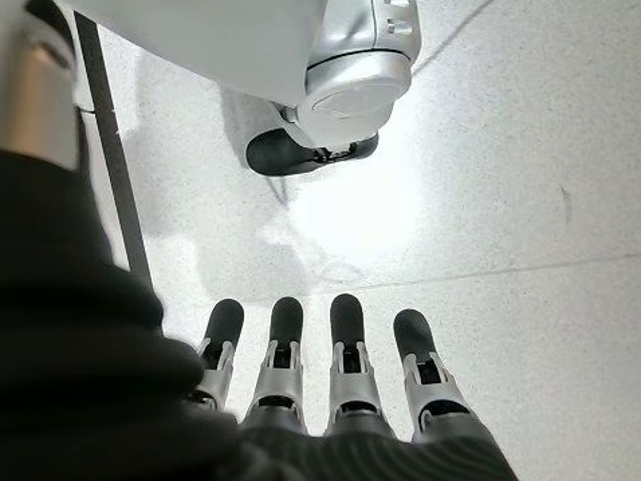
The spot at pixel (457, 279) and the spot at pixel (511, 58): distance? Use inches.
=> 12.7 inches
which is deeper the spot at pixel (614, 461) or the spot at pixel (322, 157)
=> the spot at pixel (614, 461)
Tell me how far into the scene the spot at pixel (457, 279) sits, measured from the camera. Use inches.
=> 25.1 inches
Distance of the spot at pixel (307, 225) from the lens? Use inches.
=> 24.1 inches
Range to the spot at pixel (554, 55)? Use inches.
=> 23.2 inches
